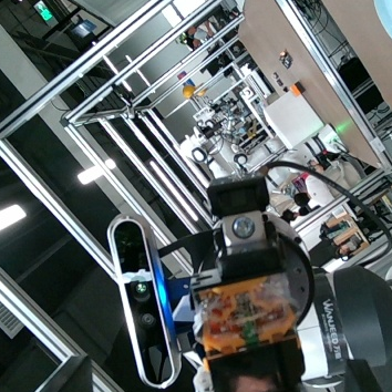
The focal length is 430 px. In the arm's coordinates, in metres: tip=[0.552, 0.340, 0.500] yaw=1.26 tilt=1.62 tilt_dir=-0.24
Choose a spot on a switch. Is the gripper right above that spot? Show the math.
Switch: at (245, 320)
Where the gripper would land: (222, 367)
Gap right in the image ≈ -0.013 m, after correcting for the viewing angle (in raw pixels, the point is right of the landing spot)
Gap up in the image ≈ 0.009 m
Image right, in the arm's axes = (cos(yaw), sin(yaw)) = (cos(1.26), sin(1.26)) = (0.306, 0.952)
Image up, in the arm's axes = (-sin(yaw), cos(yaw)) = (-0.952, 0.306)
Move = gap right × image right + gap up × image up = -0.013 × (0.306, 0.952) + 0.009 × (-0.952, 0.306) = (-0.013, -0.010) m
New position = tip + move = (0.552, 0.340) + (-0.013, -0.010) = (0.539, 0.330) m
Distance to move = √((-0.013)² + (-0.010)²) = 0.016 m
Lined up (within 0.02 m)? 0.016 < 0.02, so yes
